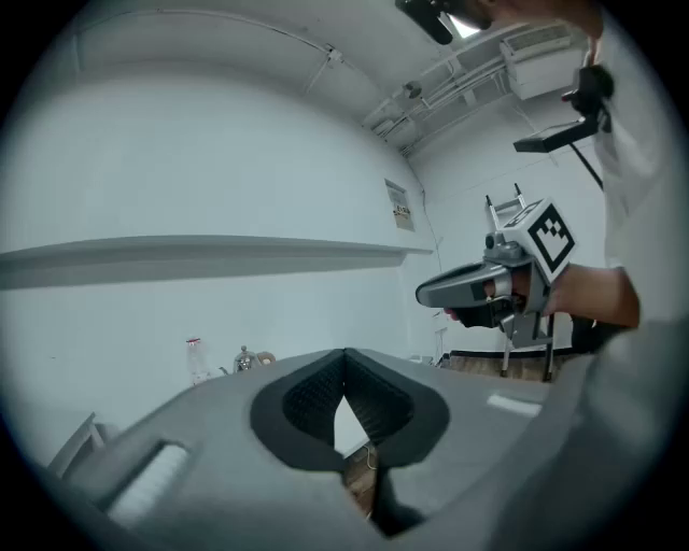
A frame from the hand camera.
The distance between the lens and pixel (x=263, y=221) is 65.8 cm.
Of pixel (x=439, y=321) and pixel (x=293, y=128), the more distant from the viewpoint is pixel (x=439, y=321).
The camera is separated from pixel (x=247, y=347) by 68.0 cm.
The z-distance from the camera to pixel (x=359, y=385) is 8.8 cm.
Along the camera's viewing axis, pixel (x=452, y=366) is 148.0 cm out.
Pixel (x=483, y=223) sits 135.2 cm from the camera.
